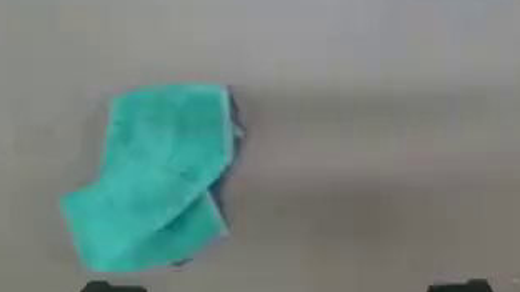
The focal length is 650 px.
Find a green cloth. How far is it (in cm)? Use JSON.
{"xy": [147, 214], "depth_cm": 45.0}
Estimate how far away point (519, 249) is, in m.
0.492
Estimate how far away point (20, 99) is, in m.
0.479
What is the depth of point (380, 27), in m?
0.469
